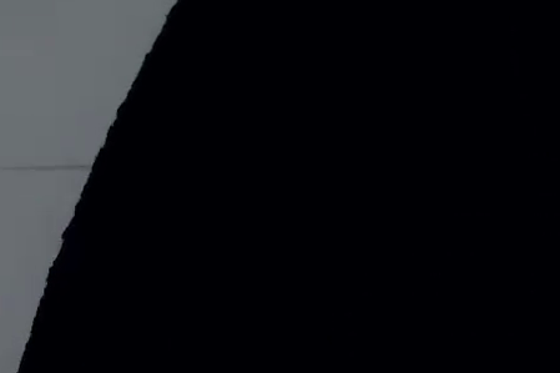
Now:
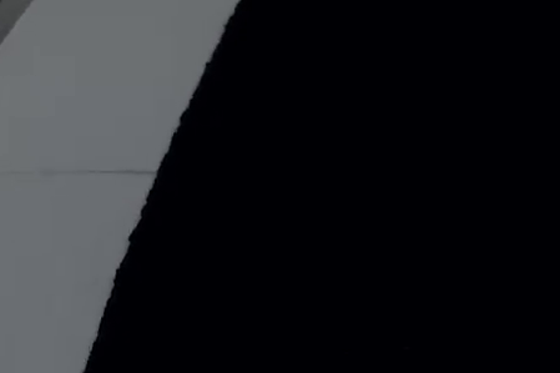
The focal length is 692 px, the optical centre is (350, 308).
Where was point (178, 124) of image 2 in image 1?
[115, 117]
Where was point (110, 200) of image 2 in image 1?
[46, 197]
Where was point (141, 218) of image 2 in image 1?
[75, 215]
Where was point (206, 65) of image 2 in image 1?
[146, 56]
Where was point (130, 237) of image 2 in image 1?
[63, 235]
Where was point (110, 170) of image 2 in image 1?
[48, 166]
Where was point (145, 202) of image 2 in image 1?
[79, 198]
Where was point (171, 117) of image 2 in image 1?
[108, 112]
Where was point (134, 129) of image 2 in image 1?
[72, 123]
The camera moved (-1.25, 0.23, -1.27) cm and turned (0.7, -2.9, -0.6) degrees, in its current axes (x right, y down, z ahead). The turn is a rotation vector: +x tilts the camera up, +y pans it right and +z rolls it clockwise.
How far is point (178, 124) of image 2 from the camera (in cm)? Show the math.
Match in image 1: (115, 117)
Lens distortion: too large to triangulate
Depth by eye ~ 35.2 cm
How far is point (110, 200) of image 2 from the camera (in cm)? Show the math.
Match in image 1: (46, 197)
Lens distortion: too large to triangulate
Depth by eye ~ 33.0 cm
